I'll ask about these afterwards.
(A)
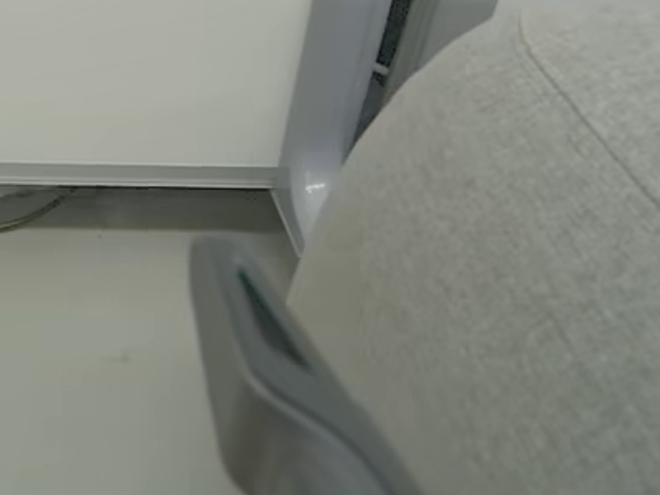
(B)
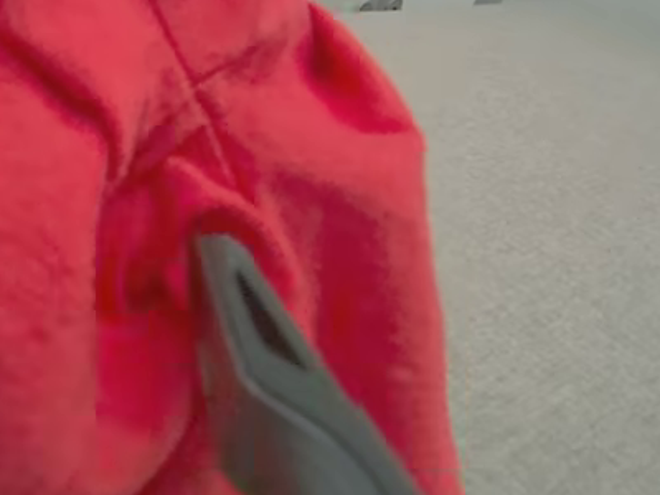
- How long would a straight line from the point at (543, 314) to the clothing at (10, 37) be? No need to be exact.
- 26 cm
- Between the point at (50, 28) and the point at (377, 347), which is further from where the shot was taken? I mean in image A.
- the point at (50, 28)
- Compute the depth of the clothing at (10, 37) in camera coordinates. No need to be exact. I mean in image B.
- 10 cm
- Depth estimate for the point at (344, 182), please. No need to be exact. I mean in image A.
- 34 cm
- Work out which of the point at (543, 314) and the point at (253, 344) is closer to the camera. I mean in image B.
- the point at (253, 344)
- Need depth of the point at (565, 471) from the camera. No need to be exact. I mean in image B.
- 26 cm
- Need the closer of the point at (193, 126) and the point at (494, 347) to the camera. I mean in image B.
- the point at (193, 126)
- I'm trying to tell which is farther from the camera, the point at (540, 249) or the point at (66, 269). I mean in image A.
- the point at (66, 269)
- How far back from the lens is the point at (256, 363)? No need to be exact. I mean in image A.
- 8 cm
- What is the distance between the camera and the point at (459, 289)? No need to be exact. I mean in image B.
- 31 cm
